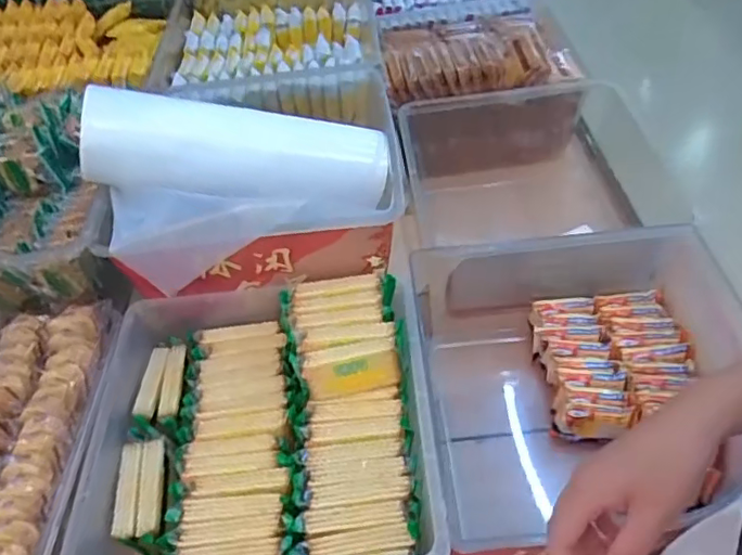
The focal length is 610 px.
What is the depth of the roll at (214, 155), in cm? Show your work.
Edges: (80, 131), (388, 174)
Actual span ≈ 32.0 cm
Apparent span = sqrt((388 - 80)^2 + (174 - 131)^2) = 311 px
Distance from the camera = focal length * actual span / apparent span = 610 * 32.0 / 311 = 62.8 cm
